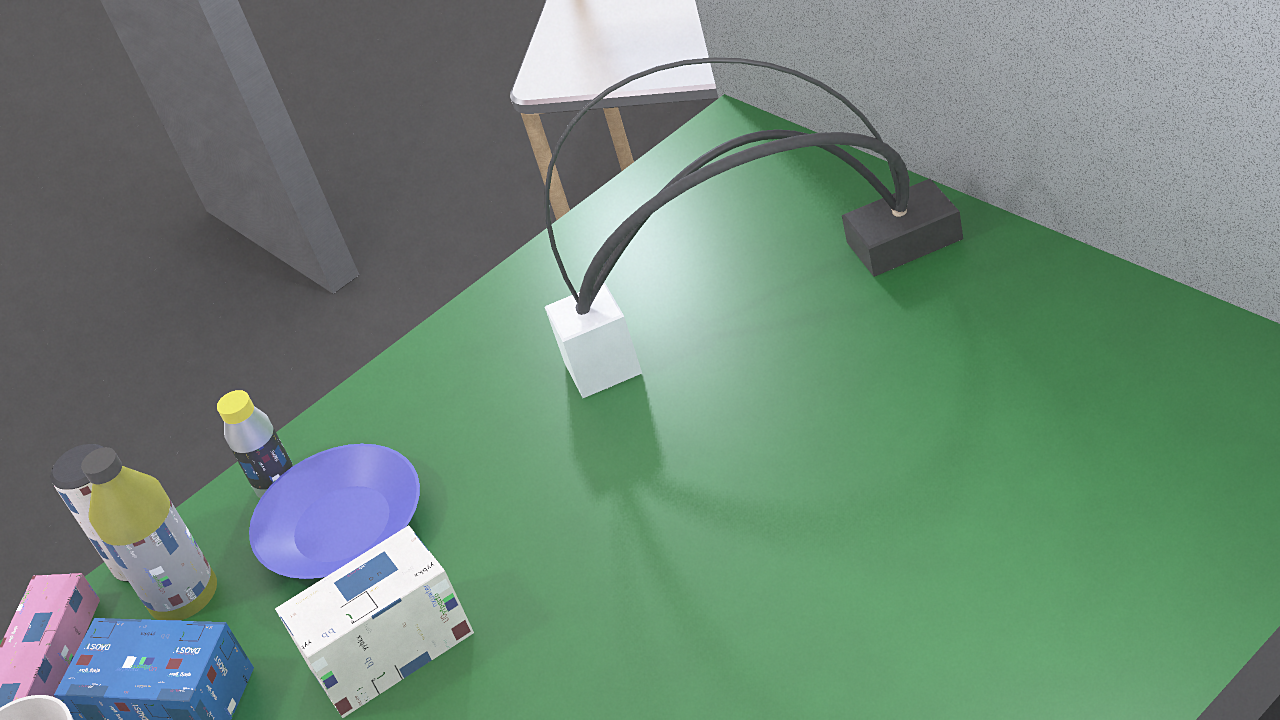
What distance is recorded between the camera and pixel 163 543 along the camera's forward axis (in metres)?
1.500

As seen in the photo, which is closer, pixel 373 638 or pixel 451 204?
pixel 373 638

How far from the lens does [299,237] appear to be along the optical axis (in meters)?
3.342

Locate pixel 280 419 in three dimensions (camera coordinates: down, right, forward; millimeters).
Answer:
(107, -646, 3171)

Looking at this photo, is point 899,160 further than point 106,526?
Yes

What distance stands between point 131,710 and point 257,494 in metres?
0.274

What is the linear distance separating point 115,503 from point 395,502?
0.812 feet

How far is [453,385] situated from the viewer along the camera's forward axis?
1698mm

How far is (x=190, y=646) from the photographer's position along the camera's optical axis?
4.719 feet

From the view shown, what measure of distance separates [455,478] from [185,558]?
24.7cm

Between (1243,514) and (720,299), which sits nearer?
(1243,514)

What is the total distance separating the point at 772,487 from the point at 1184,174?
1.430ft

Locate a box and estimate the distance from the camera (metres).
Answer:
[155,671], 1.427 metres

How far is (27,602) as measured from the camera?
1.556 meters

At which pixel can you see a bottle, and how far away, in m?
(147, 538), 1.487 m

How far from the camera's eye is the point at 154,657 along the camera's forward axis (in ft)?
4.720

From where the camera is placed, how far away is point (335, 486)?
1.624 metres

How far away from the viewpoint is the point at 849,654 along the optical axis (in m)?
1.361

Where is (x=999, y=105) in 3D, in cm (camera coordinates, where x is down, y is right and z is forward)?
(-23.2, 32.8, 161.0)
